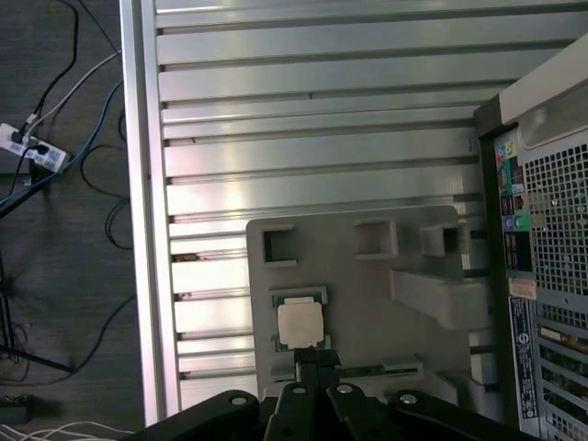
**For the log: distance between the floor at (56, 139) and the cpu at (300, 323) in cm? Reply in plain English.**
Close to 120.9 cm.

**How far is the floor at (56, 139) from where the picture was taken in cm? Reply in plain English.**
Close to 118.4 cm.

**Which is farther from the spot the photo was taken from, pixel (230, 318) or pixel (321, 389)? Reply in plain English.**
I'd go with pixel (230, 318).

